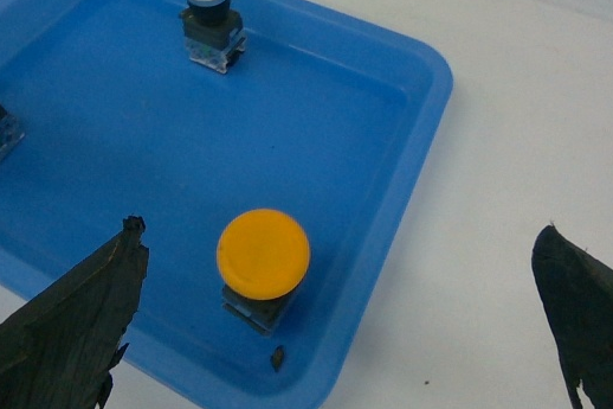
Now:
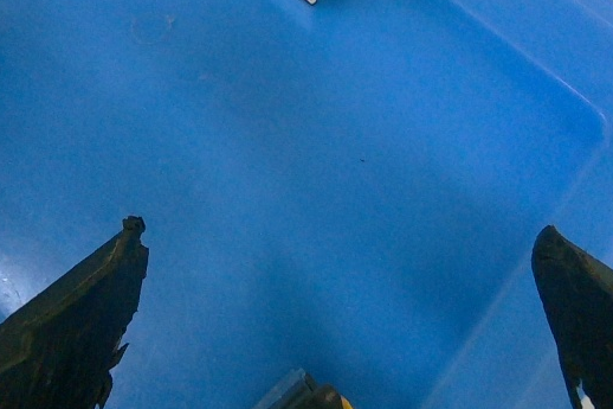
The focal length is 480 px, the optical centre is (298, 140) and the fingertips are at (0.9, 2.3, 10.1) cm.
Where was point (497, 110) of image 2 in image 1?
[346, 102]
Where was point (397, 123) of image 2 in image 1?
[289, 123]
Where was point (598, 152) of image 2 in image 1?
[406, 109]
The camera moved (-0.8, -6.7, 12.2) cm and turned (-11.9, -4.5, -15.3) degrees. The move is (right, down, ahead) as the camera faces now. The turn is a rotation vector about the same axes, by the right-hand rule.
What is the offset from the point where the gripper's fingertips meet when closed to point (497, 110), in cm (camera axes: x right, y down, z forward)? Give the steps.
Match in image 1: (346, 102)
Lens distortion: small
Without the rotation = (346, 102) rotated by (11.9, 4.5, 15.3) degrees = (409, 19)
Disparity in y = 19 - 110 = -91 px
Pixels from centre = 19 - 140 = -121 px
Depth = (focal length * move down - pixels from centre * move ahead) / disparity = (480 * (-6.7) - (-121) * 12.2) / (-91) = (-3216 - (-1476.2)) / (-91) = -1739.8 / (-91) = 19.1 cm
Right of the camera = (x - centre x) * depth / focal length = (497 - 298) * 19.1 / 480 = 7.9 cm
Down from the camera = (y - centre y) * depth / focal length = (110 - 140) * 19.1 / 480 = -1.2 cm
Offset = (right, down, depth) - fingertips = (7.9, -1.2, 19.1) - (0.9, 2.3, 10.1) = (7.0, -3.5, 9.0) cm
Is that point where the fingertips would close? no
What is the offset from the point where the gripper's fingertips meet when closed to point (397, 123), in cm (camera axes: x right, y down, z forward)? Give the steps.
Match in image 1: (289, 123)
Lens distortion: small
Without the rotation = (289, 123) rotated by (11.9, 4.5, 15.3) degrees = (345, 25)
Disparity in y = 25 - 123 = -98 px
Pixels from centre = 25 - 140 = -115 px
Depth = (focal length * move down - pixels from centre * move ahead) / disparity = (480 * (-6.7) - (-115) * 12.2) / (-98) = (-3216 - (-1403)) / (-98) = -1813 / (-98) = 18.5 cm
Right of the camera = (x - centre x) * depth / focal length = (397 - 298) * 18.5 / 480 = 3.8 cm
Down from the camera = (y - centre y) * depth / focal length = (123 - 140) * 18.5 / 480 = -0.7 cm
Offset = (right, down, depth) - fingertips = (3.8, -0.7, 18.5) - (0.9, 2.3, 10.1) = (2.9, -3.0, 8.4) cm
Is that point where the fingertips would close? no
